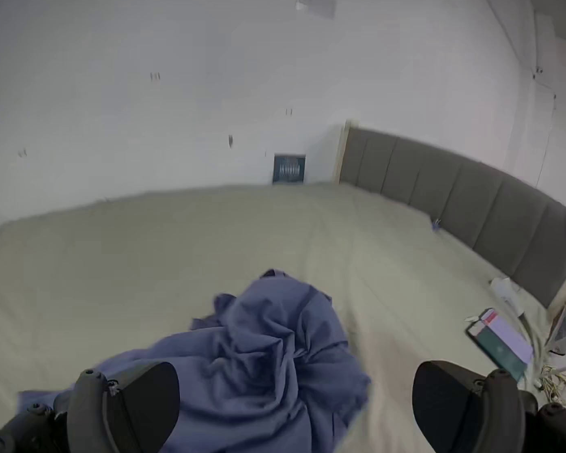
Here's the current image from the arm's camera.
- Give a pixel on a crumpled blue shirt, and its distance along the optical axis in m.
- column 255, row 380, 0.216 m
